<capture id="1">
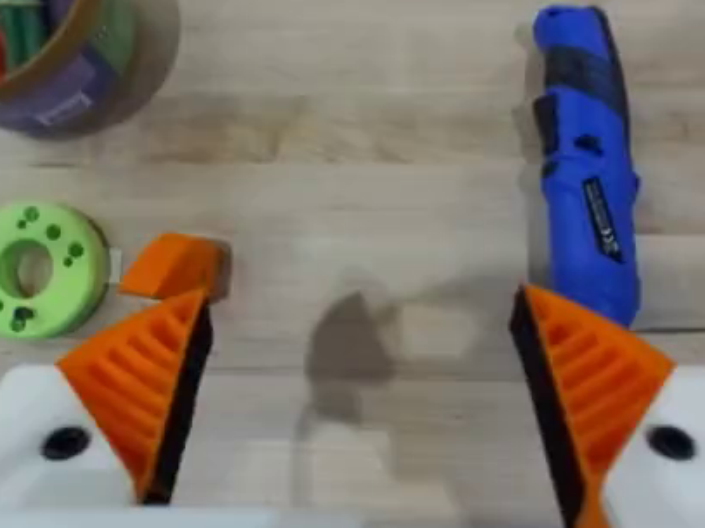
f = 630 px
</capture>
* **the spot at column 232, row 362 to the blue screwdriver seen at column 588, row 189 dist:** 235 mm.
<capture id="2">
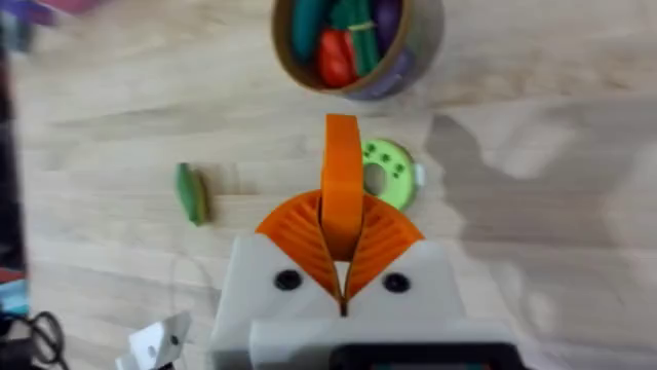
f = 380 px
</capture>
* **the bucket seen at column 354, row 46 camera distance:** 356 mm.
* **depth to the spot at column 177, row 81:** 569 mm.
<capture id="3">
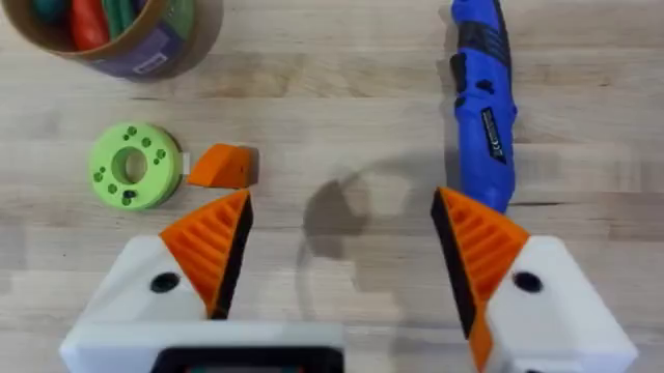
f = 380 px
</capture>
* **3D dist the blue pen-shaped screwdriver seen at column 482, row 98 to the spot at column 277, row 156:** 202 mm.
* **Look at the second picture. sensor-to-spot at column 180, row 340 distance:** 369 mm.
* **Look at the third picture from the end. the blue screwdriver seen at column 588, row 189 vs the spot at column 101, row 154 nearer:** The blue screwdriver seen at column 588, row 189.
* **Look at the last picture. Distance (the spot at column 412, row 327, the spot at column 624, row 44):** 343 mm.
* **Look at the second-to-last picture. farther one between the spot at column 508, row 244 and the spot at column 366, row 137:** The spot at column 366, row 137.
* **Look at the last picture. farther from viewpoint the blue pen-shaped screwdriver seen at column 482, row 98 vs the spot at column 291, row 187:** The spot at column 291, row 187.
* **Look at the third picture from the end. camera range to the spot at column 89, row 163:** 422 mm.
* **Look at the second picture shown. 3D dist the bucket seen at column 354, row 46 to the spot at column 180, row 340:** 332 mm.
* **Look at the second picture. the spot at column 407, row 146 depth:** 418 mm.
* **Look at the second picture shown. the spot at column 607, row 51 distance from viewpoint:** 334 mm.
